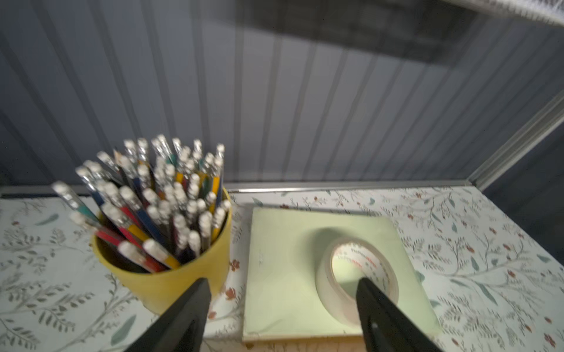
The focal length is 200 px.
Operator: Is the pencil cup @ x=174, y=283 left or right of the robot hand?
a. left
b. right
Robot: a
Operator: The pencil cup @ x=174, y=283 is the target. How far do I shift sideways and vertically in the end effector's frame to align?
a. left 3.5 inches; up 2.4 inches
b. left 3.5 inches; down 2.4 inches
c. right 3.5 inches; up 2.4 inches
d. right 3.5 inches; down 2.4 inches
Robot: b
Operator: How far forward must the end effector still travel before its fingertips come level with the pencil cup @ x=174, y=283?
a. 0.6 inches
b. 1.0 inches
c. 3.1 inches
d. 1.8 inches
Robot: d
